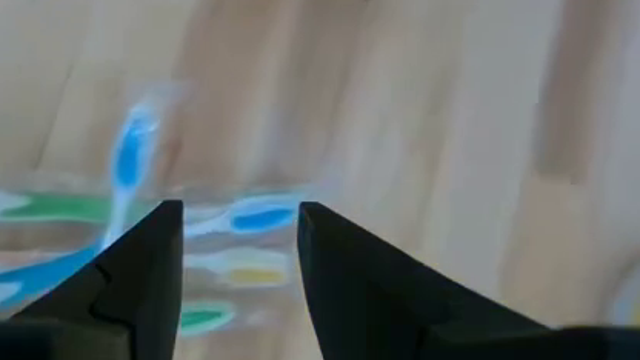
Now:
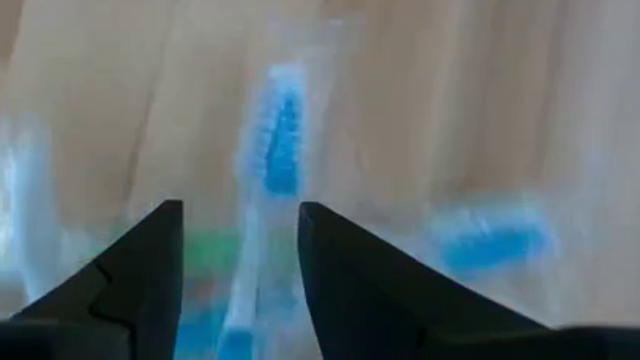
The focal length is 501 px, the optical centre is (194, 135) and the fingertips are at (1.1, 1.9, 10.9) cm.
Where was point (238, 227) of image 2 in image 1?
[108, 197]
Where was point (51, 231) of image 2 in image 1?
out of view
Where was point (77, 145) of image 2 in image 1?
[3, 133]
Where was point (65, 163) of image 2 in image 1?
out of view
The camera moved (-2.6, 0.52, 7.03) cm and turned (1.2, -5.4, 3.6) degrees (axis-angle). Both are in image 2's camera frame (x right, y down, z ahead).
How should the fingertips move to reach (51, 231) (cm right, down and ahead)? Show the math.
Same point in image 1: out of view, so can't triangulate
Depth by eye ≈ 14.3 cm
Right of the camera = (x − centre x) × depth ÷ focal length = (51 − 194) × 14.3 ÷ 501 = -4.1 cm
Down from the camera = (y − centre y) × depth ÷ focal length = (231 − 135) × 14.3 ÷ 501 = 2.7 cm
Offset = (right, down, depth) − fingertips = (-4.1, 2.7, 14.3) − (1.1, 1.9, 10.9) = (-5.2, 0.8, 3.4) cm
Between the fingers? no
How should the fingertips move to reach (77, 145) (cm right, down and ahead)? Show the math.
Same point in image 1: (3, 133)
Lens distortion: small, but the shift is too small to rely on once the turn is undone
Depth by eye ≈ 14.7 cm
Right of the camera = (x − centre x) × depth ÷ focal length = (77 − 194) × 14.7 ÷ 501 = -3.4 cm
Down from the camera = (y − centre y) × depth ÷ focal length = (145 − 135) × 14.7 ÷ 501 = 0.3 cm
Offset = (right, down, depth) − fingertips = (-3.4, 0.3, 14.7) − (1.1, 1.9, 10.9) = (-4.5, -1.6, 3.8) cm
Between the fingers? no
